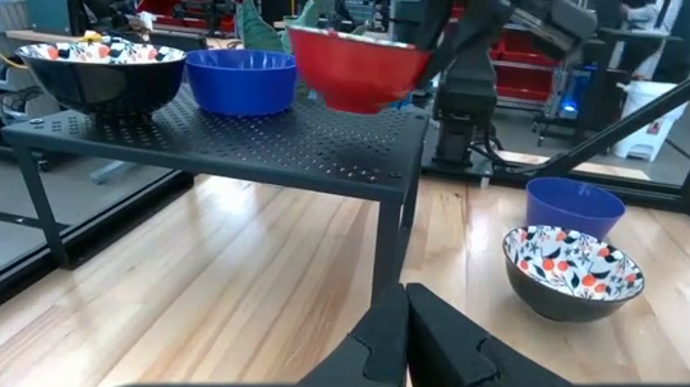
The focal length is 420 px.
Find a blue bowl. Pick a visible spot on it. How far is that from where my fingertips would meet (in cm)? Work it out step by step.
Where the fingertips would meet: pixel (408, 306), depth: about 11.0 cm
Blue bowl: pixel (240, 78), depth: about 36.7 cm
Ahead = object depth - fingertip depth = 36.7 - 11.0 = 25.7 cm
Right of the fingertips: about -12.5 cm
Down from the fingertips: about -15.8 cm
Distance = sqrt(ahead^2 + right^2 + down^2) = sqrt(25.7^2 + (-12.5)^2 + (-15.8)^2) = 32.7 cm
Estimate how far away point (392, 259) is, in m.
0.31
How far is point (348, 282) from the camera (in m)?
0.41
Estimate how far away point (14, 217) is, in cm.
203.2
